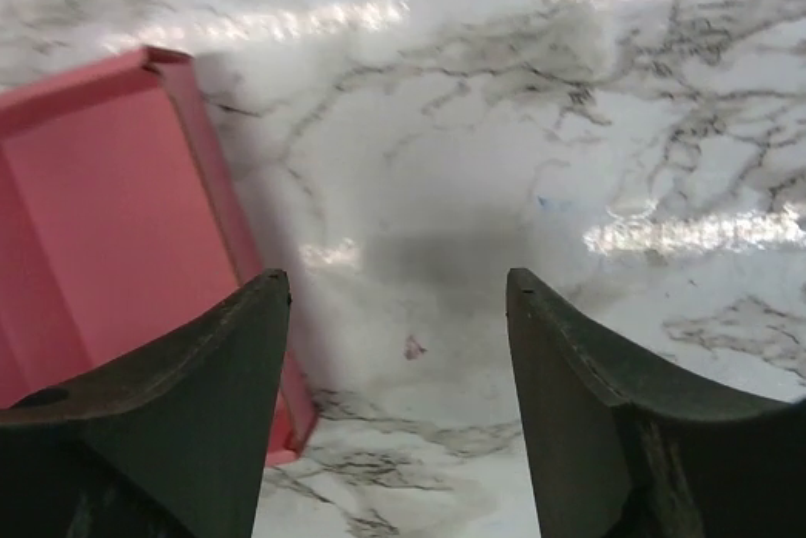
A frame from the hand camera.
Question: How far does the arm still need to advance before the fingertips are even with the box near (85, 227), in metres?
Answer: Along the gripper's pointing direction, the box near (85, 227) lies ahead of the fingertips by 0.045 m.

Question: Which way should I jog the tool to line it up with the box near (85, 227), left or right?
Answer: The lateral correction needed for the box near (85, 227) is to the left.

